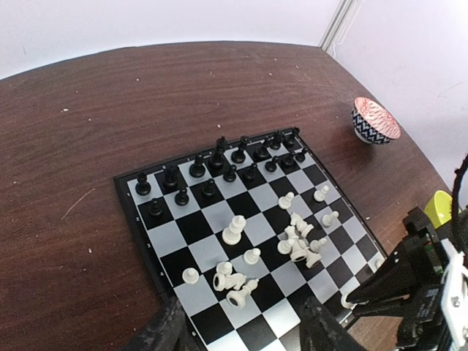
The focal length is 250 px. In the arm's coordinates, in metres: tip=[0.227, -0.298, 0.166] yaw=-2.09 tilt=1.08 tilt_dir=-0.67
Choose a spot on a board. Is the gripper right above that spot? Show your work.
Board: pixel (178, 240)
Going straight down, the gripper lands at: (201, 325)
Error right in the image ≈ -0.030 m
Error up in the image ≈ 0.082 m
Image right, in the arm's axes = (cos(yaw), sin(yaw)) = (cos(-2.09), sin(-2.09)) = (-0.496, -0.868)
Image up, in the arm's axes = (-sin(yaw), cos(yaw)) = (0.868, -0.496)
Move = error right * image right + error up * image up = -0.030 * (-0.496, -0.868) + 0.082 * (0.868, -0.496) = (0.086, -0.015) m
New position = tip + move = (0.227, -0.298) + (0.086, -0.015) = (0.313, -0.313) m
Distance to move = sqrt(0.086^2 + (-0.015)^2) = 0.087 m
Lined up (within 0.02 m)? 0.087 >= 0.02, so no
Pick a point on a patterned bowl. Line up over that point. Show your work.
Patterned bowl: pixel (374, 133)
Going straight down, the gripper lands at: (201, 325)
Error right in the image ≈ 0.281 m
Error up in the image ≈ 0.303 m
Image right, in the arm's axes = (cos(yaw), sin(yaw)) = (cos(-2.09), sin(-2.09)) = (-0.496, -0.868)
Image up, in the arm's axes = (-sin(yaw), cos(yaw)) = (0.868, -0.496)
Move = error right * image right + error up * image up = 0.281 * (-0.496, -0.868) + 0.303 * (0.868, -0.496) = (0.124, -0.394) m
New position = tip + move = (0.227, -0.298) + (0.124, -0.394) = (0.351, -0.692) m
Distance to move = sqrt(0.124^2 + (-0.394)^2) = 0.413 m
Lined up already (within 0.02 m)? 0.413 >= 0.02, so no
